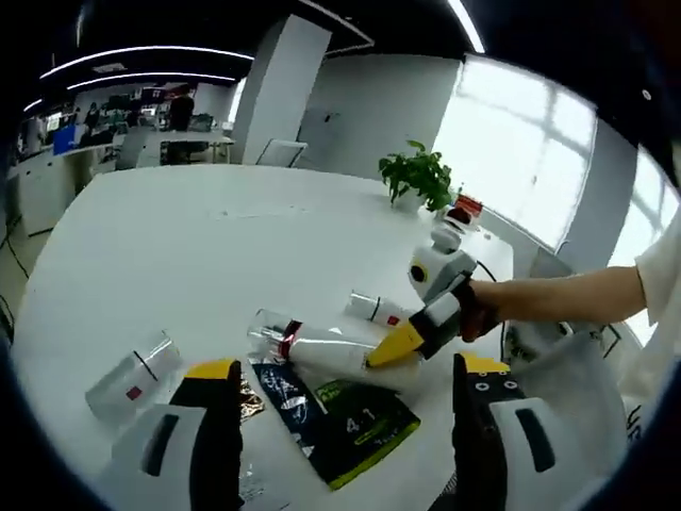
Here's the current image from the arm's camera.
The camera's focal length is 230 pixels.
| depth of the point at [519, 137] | 1.57 m |
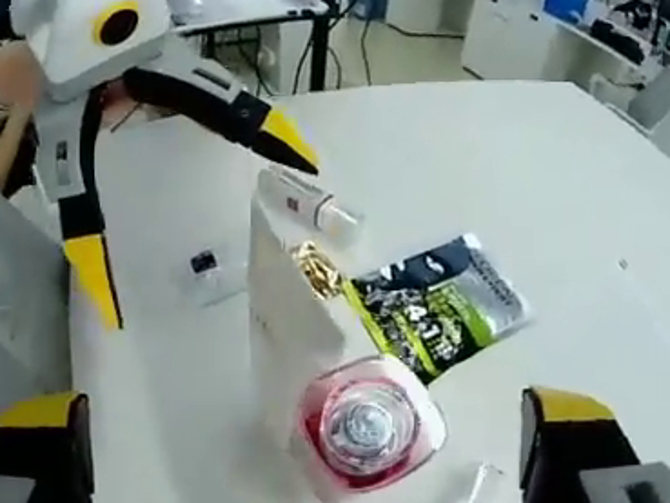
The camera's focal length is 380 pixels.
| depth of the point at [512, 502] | 0.22 m |
